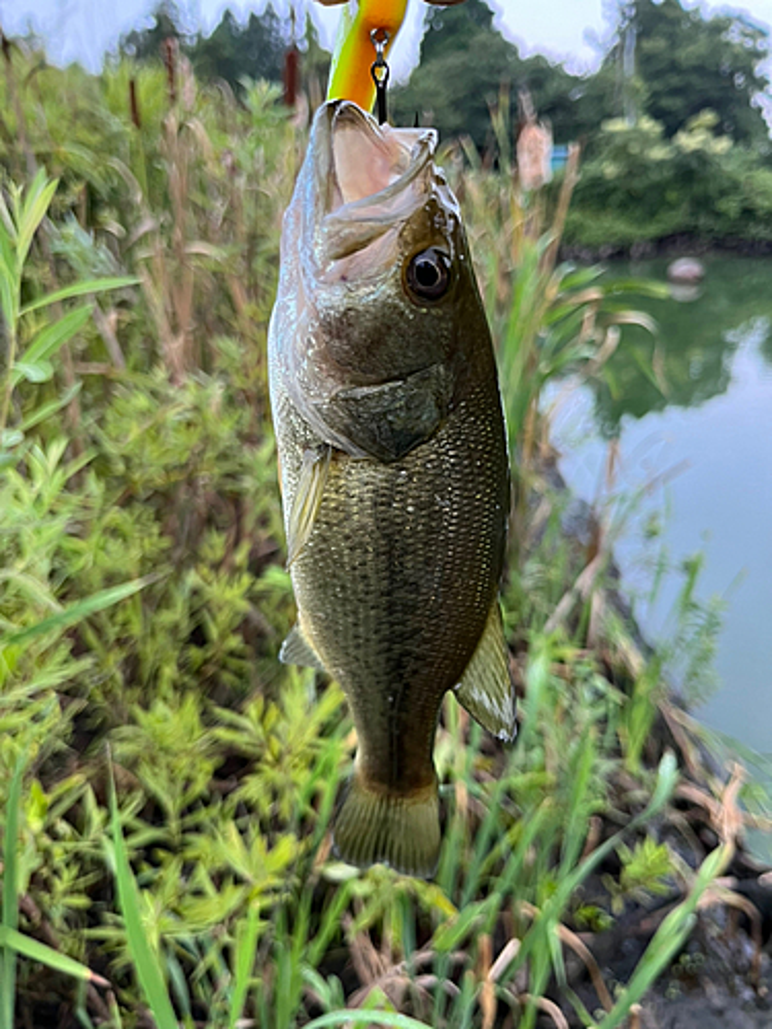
distance camera to the green leaf at [81, 291] (cm) = 55.0
the point at [351, 445] depth value (cm) = 53.5
camera range to the point at [373, 231] (cm) = 50.6
the point at [406, 569] distance from lens (cm) = 53.5
